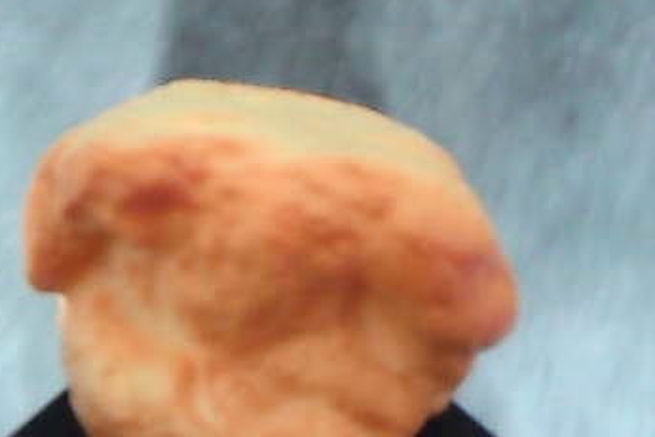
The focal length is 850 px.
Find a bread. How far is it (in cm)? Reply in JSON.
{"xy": [268, 344], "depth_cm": 7.9}
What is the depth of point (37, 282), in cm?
8.7
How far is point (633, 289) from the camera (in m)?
0.130
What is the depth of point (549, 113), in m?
0.123
